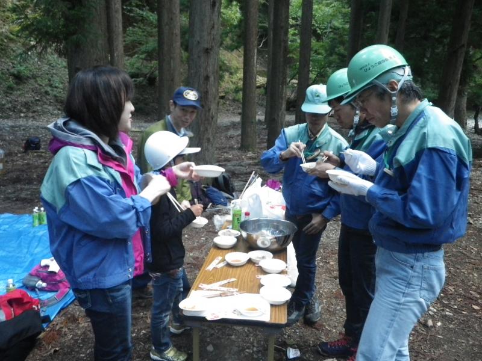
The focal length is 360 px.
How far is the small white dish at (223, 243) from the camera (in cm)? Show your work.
Endpoints: (213, 242), (236, 242)
Real size ≈ 19.6 cm
Apparent size = 236 − 213 = 23 px
Depth = focal length × real size ÷ apparent size = 360 × 19.6 ÷ 23 = 306.8 cm
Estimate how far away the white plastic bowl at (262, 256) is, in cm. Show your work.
Endpoints: (251, 261), (270, 252)
Real size ≈ 16.4 cm
Apparent size = √((270 − 251)² + (261 − 252)²) = 21 px
Depth = focal length × real size ÷ apparent size = 360 × 16.4 ÷ 21 = 281.1 cm
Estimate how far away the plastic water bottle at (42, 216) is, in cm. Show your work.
Endpoints: (41, 206), (43, 224)
Real size ≈ 25.0 cm
Apparent size = √((43 − 41)² + (224 − 206)²) = 18 px
Depth = focal length × real size ÷ apparent size = 360 × 25.0 ÷ 18 = 500.0 cm
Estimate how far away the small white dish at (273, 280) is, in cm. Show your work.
Endpoints: (260, 279), (290, 281)
Real size ≈ 20.9 cm
Apparent size = √((290 − 260)² + (281 − 279)²) = 30 px
Depth = focal length × real size ÷ apparent size = 360 × 20.9 ÷ 30 = 250.8 cm
